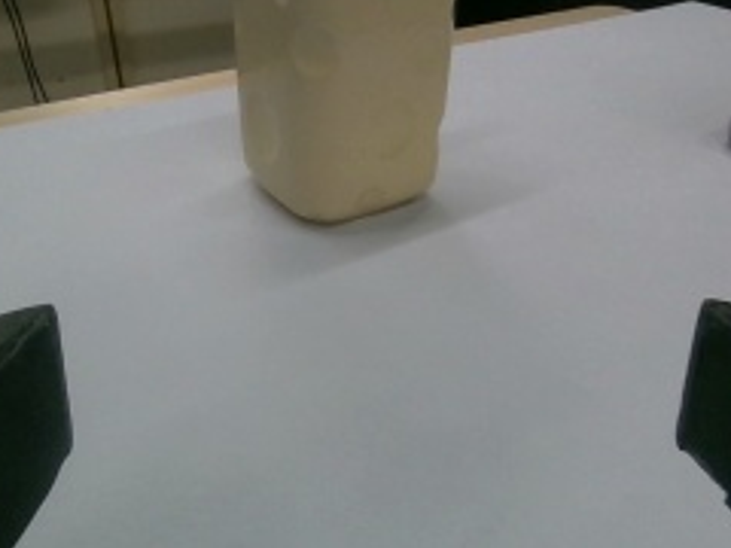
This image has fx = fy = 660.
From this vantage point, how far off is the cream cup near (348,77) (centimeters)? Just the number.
27.1

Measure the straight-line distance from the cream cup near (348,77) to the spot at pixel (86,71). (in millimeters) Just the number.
1335

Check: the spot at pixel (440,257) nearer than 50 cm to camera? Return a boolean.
True

